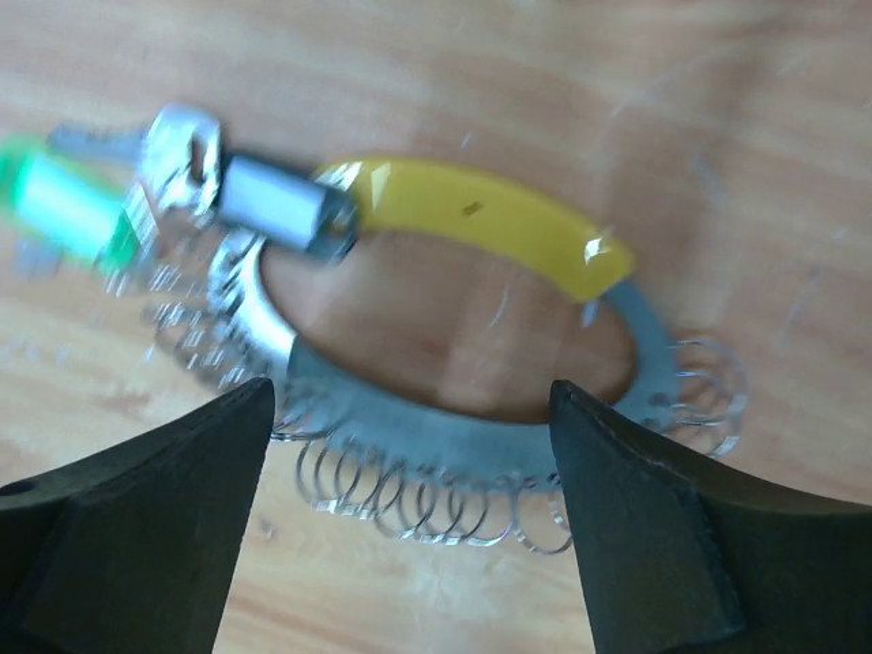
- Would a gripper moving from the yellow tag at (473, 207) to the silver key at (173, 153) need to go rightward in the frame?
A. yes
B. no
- B
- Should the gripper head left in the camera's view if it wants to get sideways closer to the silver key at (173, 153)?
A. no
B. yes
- B
